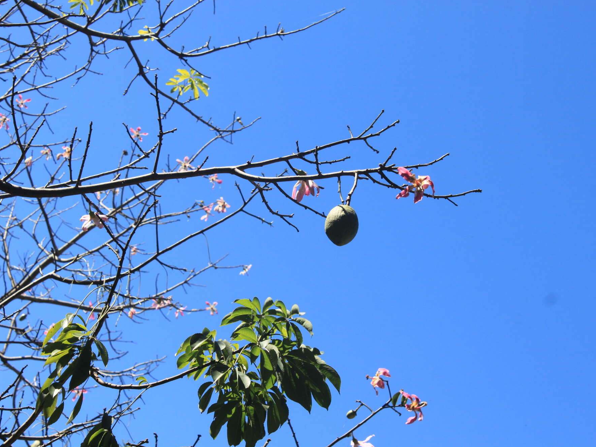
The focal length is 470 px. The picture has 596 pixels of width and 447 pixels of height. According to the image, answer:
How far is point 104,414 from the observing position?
181cm

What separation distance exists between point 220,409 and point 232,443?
133 mm

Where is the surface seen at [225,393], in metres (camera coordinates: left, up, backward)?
(0.29, -0.67, -1.86)

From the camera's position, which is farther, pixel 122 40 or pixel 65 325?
pixel 122 40

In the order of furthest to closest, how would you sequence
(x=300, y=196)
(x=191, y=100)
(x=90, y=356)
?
(x=191, y=100) > (x=300, y=196) > (x=90, y=356)

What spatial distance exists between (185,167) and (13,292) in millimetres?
2527

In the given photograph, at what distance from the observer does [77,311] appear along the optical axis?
5.91 feet

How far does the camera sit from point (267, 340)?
1.89m

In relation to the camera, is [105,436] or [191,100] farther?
[191,100]

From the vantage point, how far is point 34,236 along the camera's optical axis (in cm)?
397

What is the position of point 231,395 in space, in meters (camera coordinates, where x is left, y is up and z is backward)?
(0.26, -0.67, -1.83)

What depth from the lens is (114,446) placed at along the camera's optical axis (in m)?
1.77

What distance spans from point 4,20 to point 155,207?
91.3 inches

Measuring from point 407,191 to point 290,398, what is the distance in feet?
3.03

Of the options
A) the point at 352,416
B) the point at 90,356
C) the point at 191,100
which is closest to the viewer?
the point at 90,356

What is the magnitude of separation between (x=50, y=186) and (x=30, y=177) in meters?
1.54

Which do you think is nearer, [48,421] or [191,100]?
[48,421]

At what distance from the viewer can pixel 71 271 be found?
13.0 ft

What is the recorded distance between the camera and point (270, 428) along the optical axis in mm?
1843

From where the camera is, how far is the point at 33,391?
4083mm

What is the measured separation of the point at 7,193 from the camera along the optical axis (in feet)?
6.33

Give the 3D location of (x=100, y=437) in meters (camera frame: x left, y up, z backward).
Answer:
(0.74, -0.81, -1.76)

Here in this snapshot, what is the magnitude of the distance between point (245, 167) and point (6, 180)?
957 millimetres
